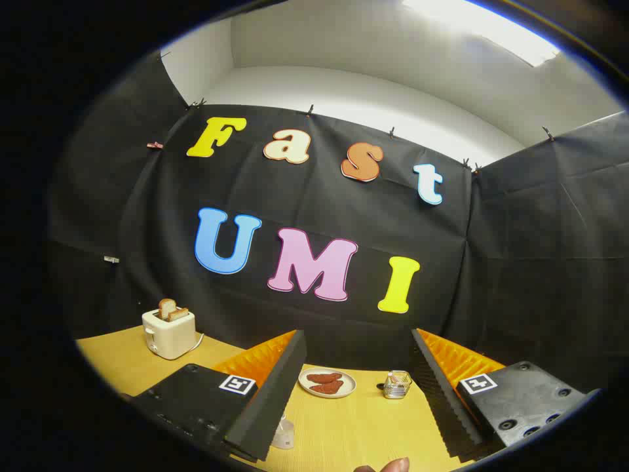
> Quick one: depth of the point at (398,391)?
47.3 cm
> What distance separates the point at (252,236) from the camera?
91.1 cm
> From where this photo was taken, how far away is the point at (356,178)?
98.2 cm
